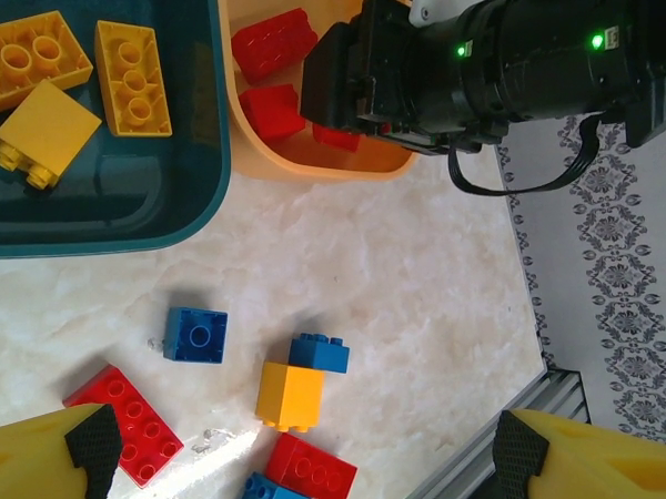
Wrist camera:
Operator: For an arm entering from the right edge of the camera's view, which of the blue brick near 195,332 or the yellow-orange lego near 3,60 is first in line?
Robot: the blue brick
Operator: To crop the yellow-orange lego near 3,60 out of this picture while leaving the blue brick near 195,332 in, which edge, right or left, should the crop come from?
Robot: left
